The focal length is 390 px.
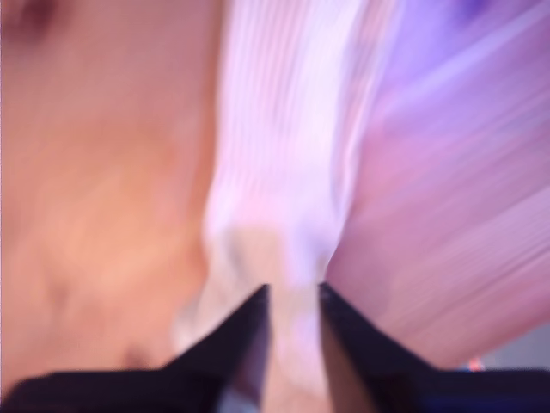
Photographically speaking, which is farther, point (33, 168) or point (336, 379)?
point (33, 168)

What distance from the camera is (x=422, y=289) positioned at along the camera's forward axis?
0.809 ft

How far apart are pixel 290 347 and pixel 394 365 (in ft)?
0.620

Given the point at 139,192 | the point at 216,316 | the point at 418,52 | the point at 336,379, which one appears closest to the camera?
the point at 336,379

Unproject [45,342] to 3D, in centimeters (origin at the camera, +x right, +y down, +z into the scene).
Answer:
(-15.5, 8.6, 25.7)

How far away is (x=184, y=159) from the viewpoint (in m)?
0.221

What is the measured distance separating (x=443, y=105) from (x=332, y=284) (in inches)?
4.82

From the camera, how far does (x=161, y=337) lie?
0.840ft

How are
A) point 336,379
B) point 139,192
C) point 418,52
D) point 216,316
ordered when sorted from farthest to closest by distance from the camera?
point 216,316 > point 139,192 > point 418,52 > point 336,379

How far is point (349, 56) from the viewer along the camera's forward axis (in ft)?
0.668

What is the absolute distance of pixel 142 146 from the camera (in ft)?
0.719

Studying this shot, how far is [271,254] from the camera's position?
239 mm

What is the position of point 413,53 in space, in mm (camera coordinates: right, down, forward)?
(69, -82, 204)

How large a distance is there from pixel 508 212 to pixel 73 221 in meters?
0.258

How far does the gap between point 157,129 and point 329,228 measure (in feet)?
0.374

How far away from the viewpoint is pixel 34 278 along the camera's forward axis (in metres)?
0.243

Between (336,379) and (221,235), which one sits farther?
(221,235)

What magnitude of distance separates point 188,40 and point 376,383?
0.618 ft

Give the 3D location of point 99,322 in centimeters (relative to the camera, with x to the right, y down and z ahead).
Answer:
(-11.7, 7.2, 25.3)

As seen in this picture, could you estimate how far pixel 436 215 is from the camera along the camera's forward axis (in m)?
0.232

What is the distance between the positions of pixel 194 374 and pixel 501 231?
0.225 m

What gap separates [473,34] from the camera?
20.1 cm
